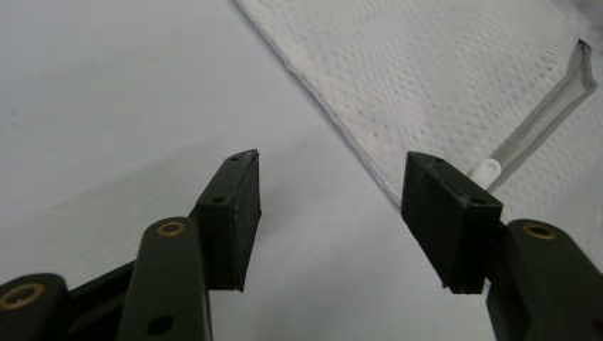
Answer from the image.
> How much farther than point (76, 240) is point (167, 47) from the camera? Reply in plain English.
Around 3.6 cm, I think.
> Based on this photo, what's the distance between point (167, 47) and point (415, 256)? Reply in plain English.
Somewhere around 15.7 cm.
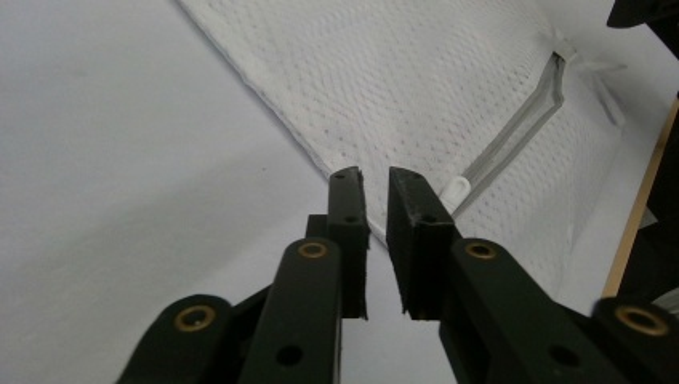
> How much farther than point (96, 109) is point (465, 60) from the camera? Reply in plain English.
Around 9.7 cm, I think.
> Based on this photo, what's the distance between point (572, 215) and point (260, 151)? Reply in plain English.
Somewhere around 20.6 cm.
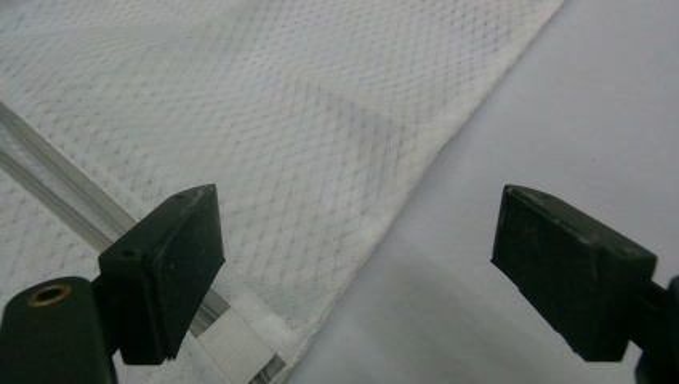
> Based on this photo, what's the distance between point (417, 223) and point (207, 196)? Reply in plain English.
Somewhere around 8.6 cm.
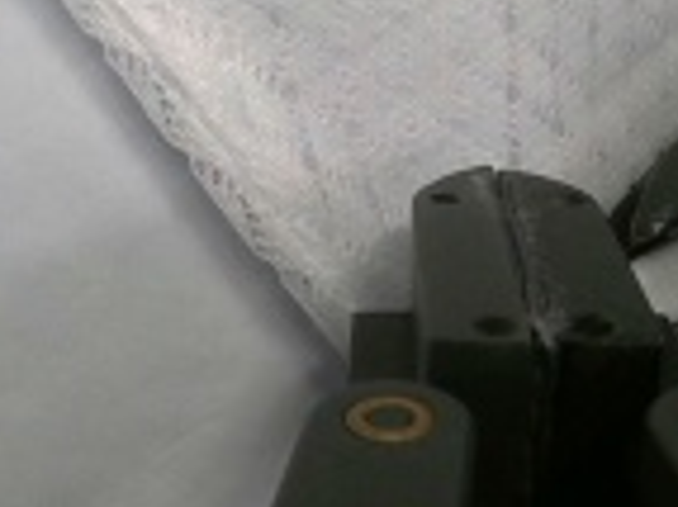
> Based on this photo, what's the distance between point (177, 296) and point (495, 111)? Reply in plain English.
Somewhere around 4.3 cm.
